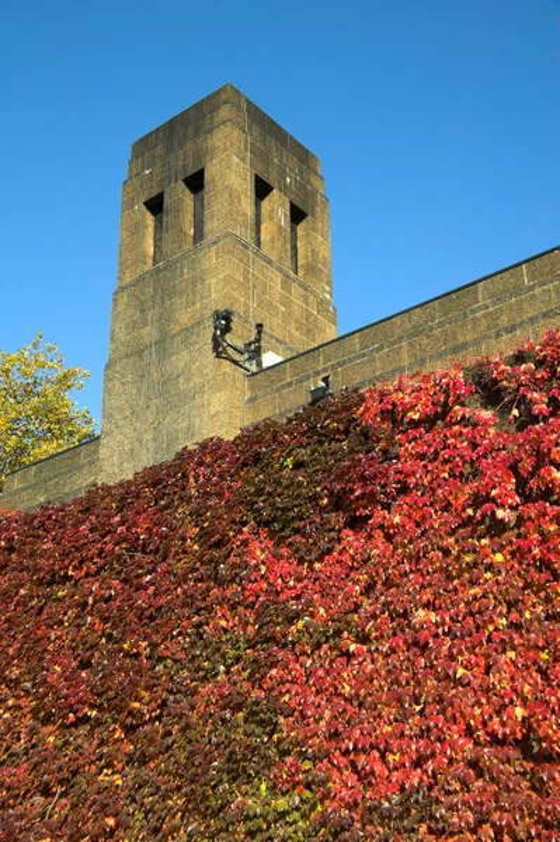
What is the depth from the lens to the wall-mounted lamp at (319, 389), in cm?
1002.3
